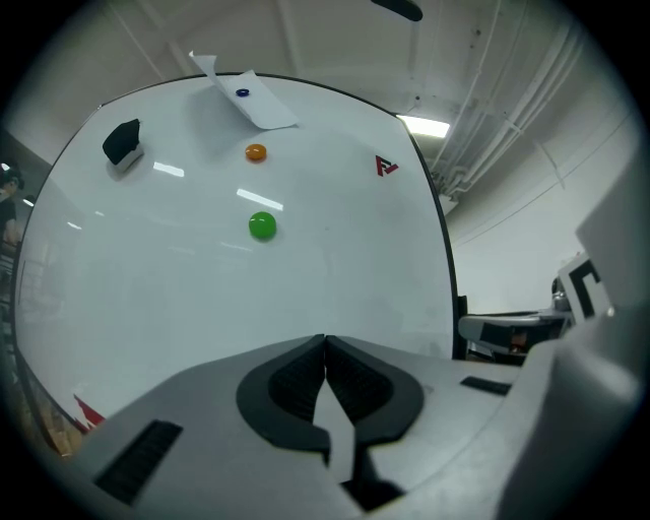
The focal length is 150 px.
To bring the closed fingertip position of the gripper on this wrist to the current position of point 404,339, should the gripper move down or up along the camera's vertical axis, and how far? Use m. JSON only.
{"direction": "down", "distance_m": 0.062}

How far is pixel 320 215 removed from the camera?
197mm

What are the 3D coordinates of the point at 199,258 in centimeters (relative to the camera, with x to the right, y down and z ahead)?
(-13.7, -0.2, 13.9)

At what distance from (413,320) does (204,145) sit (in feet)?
1.38

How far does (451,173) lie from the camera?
2.11 metres

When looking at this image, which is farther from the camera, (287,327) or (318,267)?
(318,267)

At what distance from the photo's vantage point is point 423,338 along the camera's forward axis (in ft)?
0.67

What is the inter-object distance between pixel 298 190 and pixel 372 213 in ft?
0.38

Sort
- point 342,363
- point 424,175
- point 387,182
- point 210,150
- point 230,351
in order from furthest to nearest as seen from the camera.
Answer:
point 424,175 → point 387,182 → point 210,150 → point 230,351 → point 342,363

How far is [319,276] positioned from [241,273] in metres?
0.09

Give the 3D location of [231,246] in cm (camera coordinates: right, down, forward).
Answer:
(-10.4, -1.5, 15.4)

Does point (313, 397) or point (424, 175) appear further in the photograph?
point (424, 175)

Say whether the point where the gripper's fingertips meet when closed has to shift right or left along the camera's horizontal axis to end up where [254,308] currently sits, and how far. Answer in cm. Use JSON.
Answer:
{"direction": "left", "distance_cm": 8.2}

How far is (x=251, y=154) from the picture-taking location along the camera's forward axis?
0.590ft

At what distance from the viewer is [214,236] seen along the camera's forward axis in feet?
0.49

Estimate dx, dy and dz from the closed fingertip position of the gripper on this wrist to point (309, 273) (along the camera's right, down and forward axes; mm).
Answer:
(-26, -38, 64)

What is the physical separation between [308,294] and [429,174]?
425 millimetres

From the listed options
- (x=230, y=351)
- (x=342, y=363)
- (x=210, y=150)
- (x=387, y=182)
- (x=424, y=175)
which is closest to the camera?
(x=342, y=363)

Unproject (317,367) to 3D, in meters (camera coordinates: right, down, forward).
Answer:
(-0.005, 0.074, 0.093)

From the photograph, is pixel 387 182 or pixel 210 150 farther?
pixel 387 182

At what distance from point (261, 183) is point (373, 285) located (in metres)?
0.20

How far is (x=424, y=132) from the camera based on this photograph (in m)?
1.27

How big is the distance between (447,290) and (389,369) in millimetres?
273

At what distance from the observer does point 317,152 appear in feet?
0.73

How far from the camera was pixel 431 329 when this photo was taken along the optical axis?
213mm

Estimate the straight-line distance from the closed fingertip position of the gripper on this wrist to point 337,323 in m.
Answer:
0.06

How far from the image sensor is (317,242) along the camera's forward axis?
18.6cm
